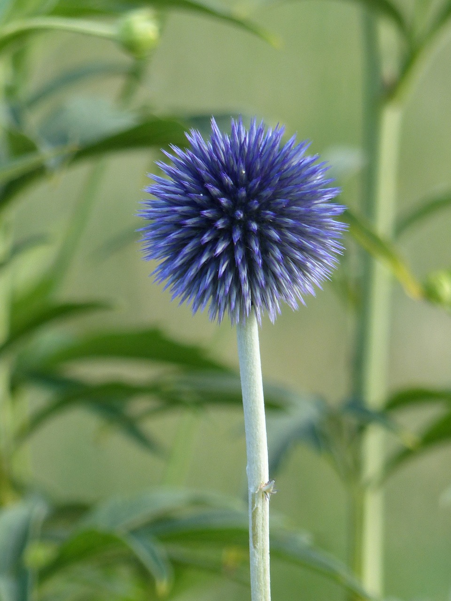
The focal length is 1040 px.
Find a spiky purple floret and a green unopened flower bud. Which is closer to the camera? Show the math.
Spiky purple floret: at (241, 223), depth ≈ 19.5 cm
Green unopened flower bud: at (139, 32), depth ≈ 25.6 cm
Compare the depths: 19.5 < 25.6
Answer: spiky purple floret
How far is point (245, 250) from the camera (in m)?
0.196
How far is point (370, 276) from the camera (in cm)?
33.1
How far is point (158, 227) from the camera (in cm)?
20.1
